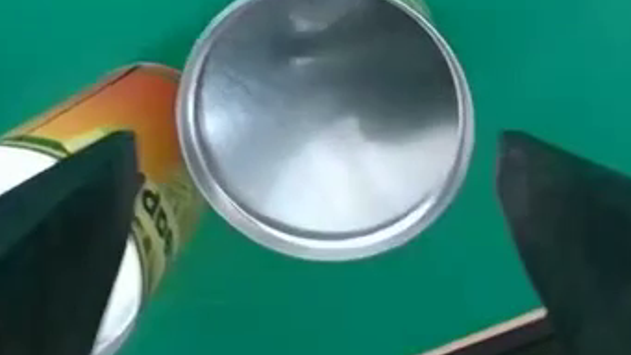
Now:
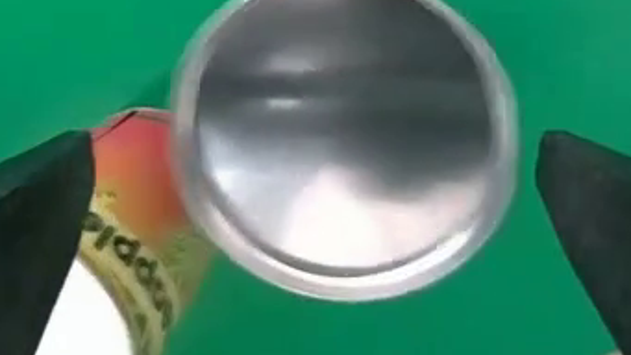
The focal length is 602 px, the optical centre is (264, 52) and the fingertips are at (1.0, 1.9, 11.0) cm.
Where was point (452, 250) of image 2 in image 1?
[417, 217]
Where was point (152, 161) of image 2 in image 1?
[155, 113]
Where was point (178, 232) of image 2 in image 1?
[178, 172]
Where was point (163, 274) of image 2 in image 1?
[165, 205]
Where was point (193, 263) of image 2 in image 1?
[191, 202]
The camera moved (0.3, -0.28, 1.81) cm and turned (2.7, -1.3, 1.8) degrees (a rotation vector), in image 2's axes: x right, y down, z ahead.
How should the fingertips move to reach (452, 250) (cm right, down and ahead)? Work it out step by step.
In image 1: (417, 217)
Lens distortion: small
Corrected for the turn = (417, 217) rotated by (-2.7, 1.3, -1.8) degrees = (440, 244)
Disparity in x = 440 - 452 = -12 px
Pixels from centre = 440 - 264 = 176 px
Depth = (focal length × move right - pixels from centre × move ahead) / disparity = (602 × 0.3 - 176 × 1.81) / (-12) = (180.6 - 318.56) / (-12) = -137.96 / (-12) = 11.5 cm
Right of the camera = (x - centre x) × depth / focal length = (452 - 264) × 11.5 / 602 = 3.6 cm
Down from the camera = (y - centre y) × depth / focal length = (250 - 52) × 11.5 / 602 = 3.8 cm
From the fingertips = (right, down, depth) - fingertips = (3.6, 3.8, 11.5) - (1.0, 1.9, 11.0) = (2.6, 1.9, 0.5) cm
Would the fingertips close on that exact spot? no
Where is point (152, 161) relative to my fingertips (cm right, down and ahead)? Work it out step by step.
In image 1: (155, 113)
Lens distortion: small
Corrected for the turn = (155, 113) rotated by (-2.7, 1.3, -1.8) degrees = (171, 145)
Disparity in x = 171 - 152 = 19 px
Pixels from centre = 171 - 264 = -93 px
Depth = (focal length × move right - pixels from centre × move ahead) / disparity = (602 × 0.3 - (-93) × 1.81) / 19 = (180.6 - (-168.33)) / 19 = 348.93 / 19 = 18.4 cm
Right of the camera = (x - centre x) × depth / focal length = (152 - 264) × 18.4 / 602 = -3.4 cm
Down from the camera = (y - centre y) × depth / focal length = (161 - 52) × 18.4 / 602 = 3.3 cm
From the fingertips = (right, down, depth) - fingertips = (-3.4, 3.3, 18.4) - (1.0, 1.9, 11.0) = (-4.4, 1.4, 7.4) cm
Would the fingertips close on that exact spot? no
